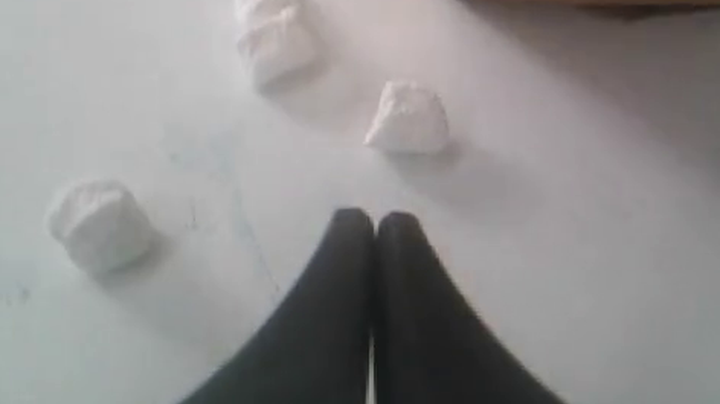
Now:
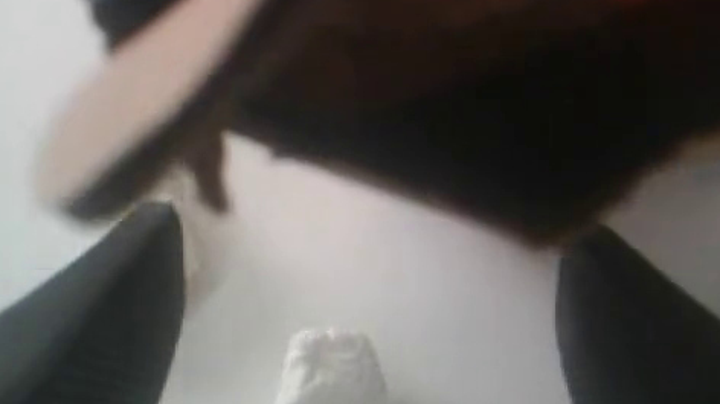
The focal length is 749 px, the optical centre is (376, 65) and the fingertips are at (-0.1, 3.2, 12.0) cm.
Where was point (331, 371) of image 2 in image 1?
[412, 105]
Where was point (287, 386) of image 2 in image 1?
[381, 112]
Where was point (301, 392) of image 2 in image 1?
[391, 114]
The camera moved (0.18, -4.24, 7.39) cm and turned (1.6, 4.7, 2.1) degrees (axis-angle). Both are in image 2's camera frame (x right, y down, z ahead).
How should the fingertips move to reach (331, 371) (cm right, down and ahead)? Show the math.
Match in image 1: (412, 105)
Lens distortion: small
Corrected for the turn = (412, 105) rotated by (-1.6, -4.7, -2.1) degrees = (352, 126)
Parallax in y = 126 - 371 = -245 px
Pixels from centre = 126 - 65 = 61 px
Depth = (focal length * move down - pixels from centre * move ahead) / parallax = (749 * (-4.24) - 61 * 7.39) / (-245) = (-3175.76 - 450.79) / (-245) = -3626.55 / (-245) = 14.8 cm
Right of the camera = (x - centre x) * depth / focal length = (331 - 376) * 14.8 / 749 = -0.9 cm
Down from the camera = (y - centre y) * depth / focal length = (371 - 65) * 14.8 / 749 = 6.0 cm
From the fingertips = (right, down, depth) - fingertips = (-0.9, 6.0, 14.8) - (-0.1, 3.2, 12.0) = (-0.8, 2.8, 2.8) cm
Would the fingertips close on that exact spot? no
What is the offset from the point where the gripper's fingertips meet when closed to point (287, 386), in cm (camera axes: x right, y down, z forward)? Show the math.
Match in image 1: (381, 112)
Lens distortion: small
Corrected for the turn = (381, 112) rotated by (-1.6, -4.7, -2.1) degrees = (322, 134)
Parallax in y = 134 - 386 = -252 px
Pixels from centre = 134 - 65 = 69 px
Depth = (focal length * move down - pixels from centre * move ahead) / parallax = (749 * (-4.24) - 69 * 7.39) / (-252) = (-3175.76 - 509.91) / (-252) = -3685.67 / (-252) = 14.6 cm
Right of the camera = (x - centre x) * depth / focal length = (287 - 376) * 14.6 / 749 = -1.7 cm
Down from the camera = (y - centre y) * depth / focal length = (386 - 65) * 14.6 / 749 = 6.3 cm
From the fingertips = (right, down, depth) - fingertips = (-1.7, 6.3, 14.6) - (-0.1, 3.2, 12.0) = (-1.6, 3.1, 2.6) cm
Would the fingertips close on that exact spot? no
